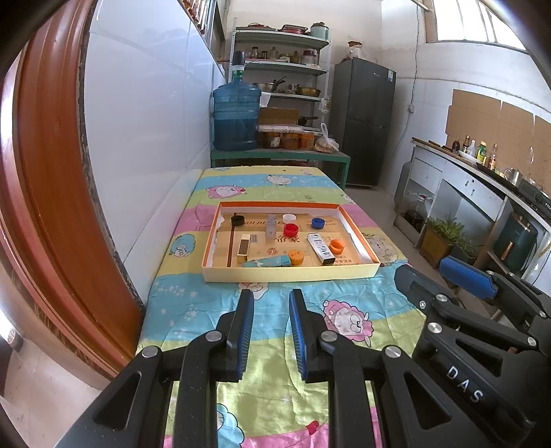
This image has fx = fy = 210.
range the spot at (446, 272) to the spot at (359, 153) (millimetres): 2249
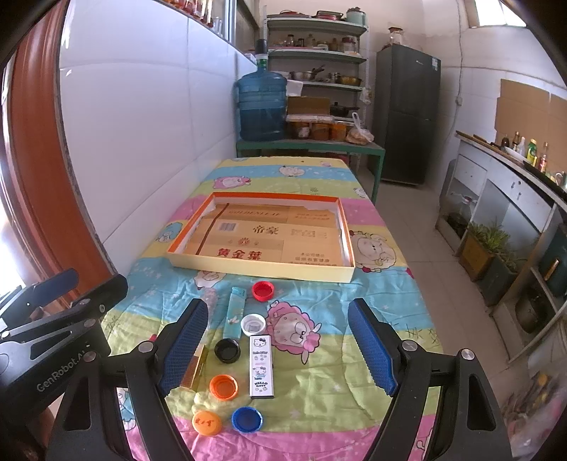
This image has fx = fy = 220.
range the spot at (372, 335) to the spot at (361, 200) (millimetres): 517
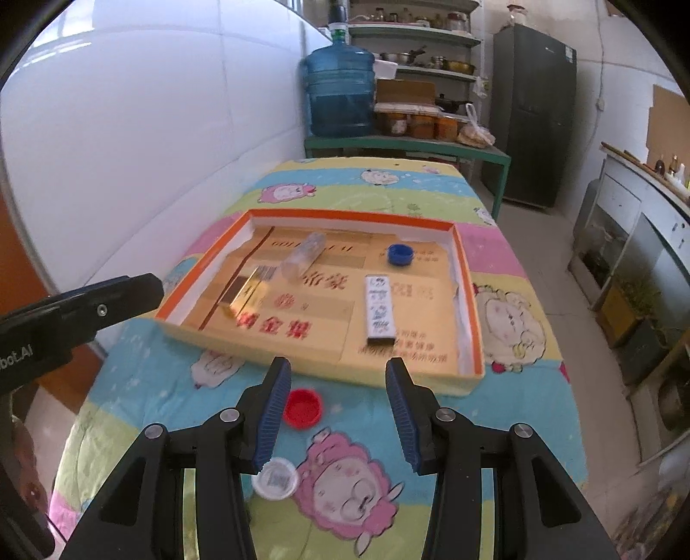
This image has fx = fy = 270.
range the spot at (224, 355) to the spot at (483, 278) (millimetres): 298
